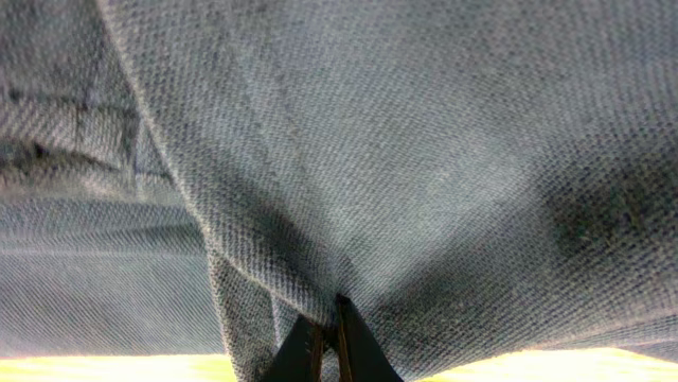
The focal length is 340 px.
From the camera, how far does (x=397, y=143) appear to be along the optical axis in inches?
3.22

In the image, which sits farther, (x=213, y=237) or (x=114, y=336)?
(x=114, y=336)

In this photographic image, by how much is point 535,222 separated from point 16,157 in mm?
122

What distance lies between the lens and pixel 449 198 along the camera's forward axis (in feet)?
0.296

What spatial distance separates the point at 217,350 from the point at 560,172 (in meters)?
0.121

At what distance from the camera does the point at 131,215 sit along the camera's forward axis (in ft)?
0.290

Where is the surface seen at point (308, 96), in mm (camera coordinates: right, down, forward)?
(-6, -21, 76)

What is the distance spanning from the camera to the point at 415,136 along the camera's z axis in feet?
0.266

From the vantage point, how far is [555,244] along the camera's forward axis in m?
0.088

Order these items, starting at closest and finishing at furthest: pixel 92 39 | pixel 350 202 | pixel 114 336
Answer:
pixel 92 39, pixel 350 202, pixel 114 336

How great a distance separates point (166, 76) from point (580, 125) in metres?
0.092

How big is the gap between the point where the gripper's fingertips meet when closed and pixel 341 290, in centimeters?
0.7

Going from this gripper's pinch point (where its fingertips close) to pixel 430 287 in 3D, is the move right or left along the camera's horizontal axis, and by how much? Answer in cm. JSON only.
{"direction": "right", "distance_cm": 2.7}

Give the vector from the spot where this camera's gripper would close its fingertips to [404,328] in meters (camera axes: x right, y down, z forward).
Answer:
(0.020, 0.006, 0.006)

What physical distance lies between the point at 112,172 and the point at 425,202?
0.073 metres

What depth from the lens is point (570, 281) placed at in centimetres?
8.8

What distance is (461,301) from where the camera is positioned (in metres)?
0.096

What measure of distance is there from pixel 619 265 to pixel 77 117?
0.126 metres

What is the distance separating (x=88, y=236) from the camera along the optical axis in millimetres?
92

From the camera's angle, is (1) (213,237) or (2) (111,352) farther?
(2) (111,352)

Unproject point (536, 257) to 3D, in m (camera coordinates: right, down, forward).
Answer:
(0.053, 0.018, 0.090)

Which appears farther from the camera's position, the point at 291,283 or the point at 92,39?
the point at 291,283

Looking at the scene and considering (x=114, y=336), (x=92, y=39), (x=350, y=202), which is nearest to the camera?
(x=92, y=39)

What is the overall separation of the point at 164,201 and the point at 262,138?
2.9cm

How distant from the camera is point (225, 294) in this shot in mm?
96

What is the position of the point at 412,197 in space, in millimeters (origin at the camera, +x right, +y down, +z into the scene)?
(20, 2, 88)

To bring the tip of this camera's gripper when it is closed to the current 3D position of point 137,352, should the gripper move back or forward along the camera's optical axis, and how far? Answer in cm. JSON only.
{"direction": "forward", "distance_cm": 3.2}
